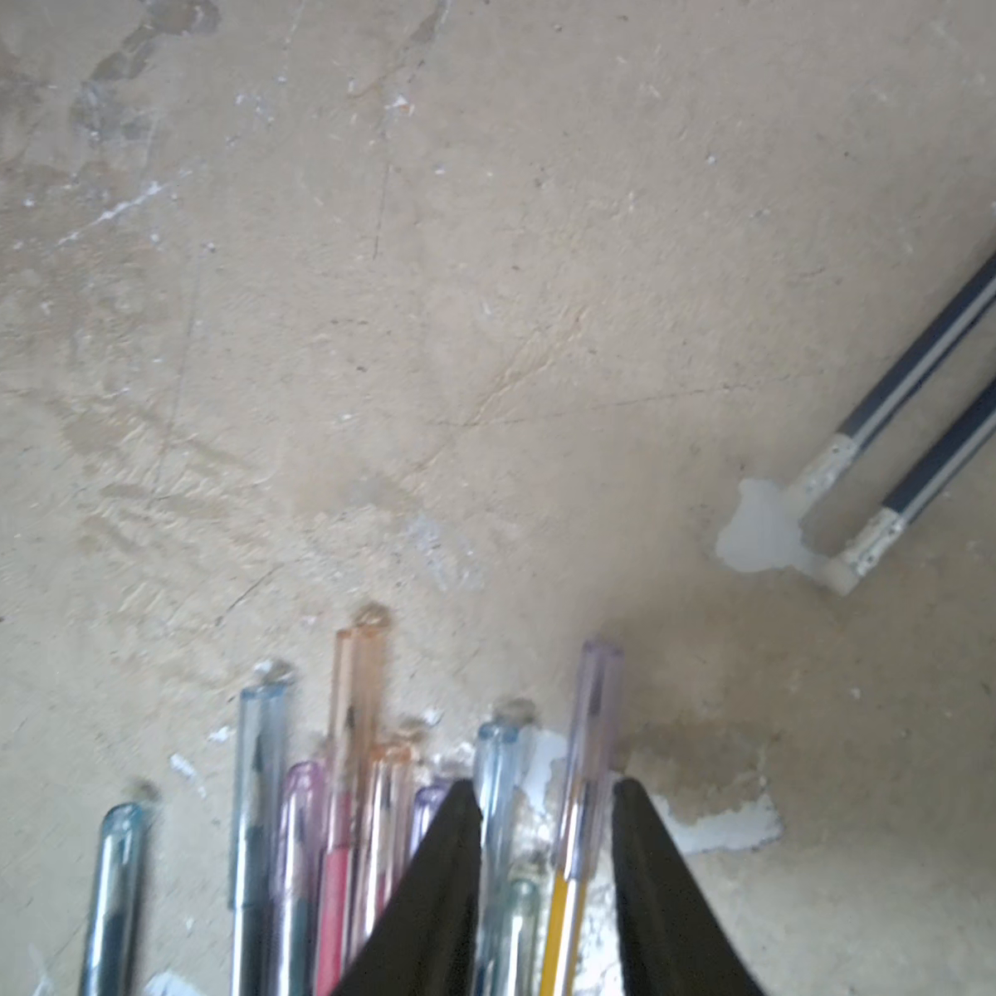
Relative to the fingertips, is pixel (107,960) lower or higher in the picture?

Lower.

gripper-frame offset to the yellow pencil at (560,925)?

Right 0.1in / down 1.9in / forward 0.4in.

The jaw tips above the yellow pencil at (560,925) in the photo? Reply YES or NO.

YES.

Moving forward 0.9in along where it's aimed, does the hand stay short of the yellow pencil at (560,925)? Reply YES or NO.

NO.

